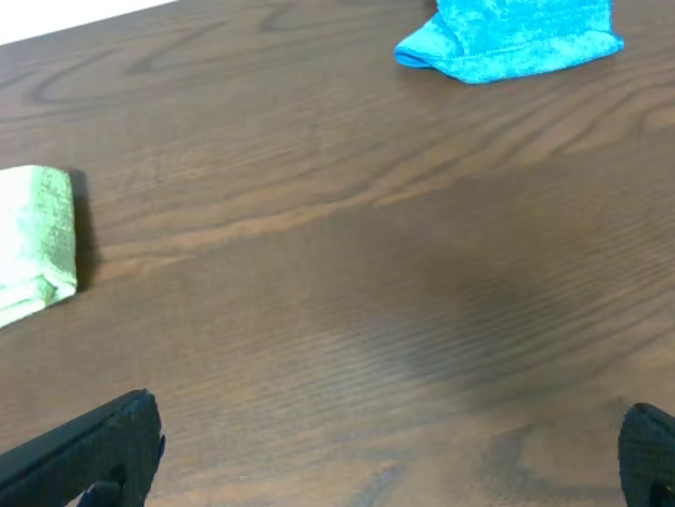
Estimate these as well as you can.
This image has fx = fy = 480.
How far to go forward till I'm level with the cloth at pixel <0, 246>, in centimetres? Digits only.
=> 22.0
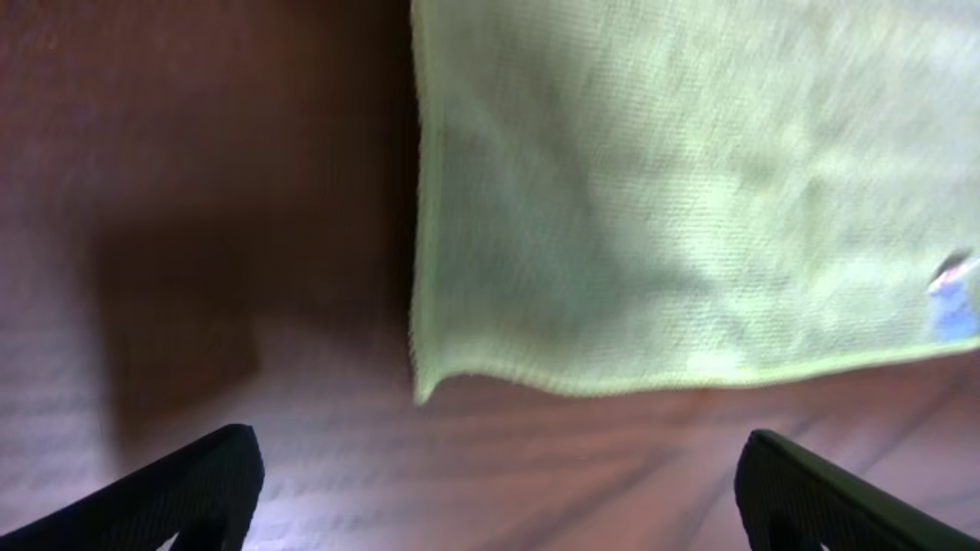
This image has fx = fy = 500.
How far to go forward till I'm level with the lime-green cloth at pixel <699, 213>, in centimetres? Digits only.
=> 8.0
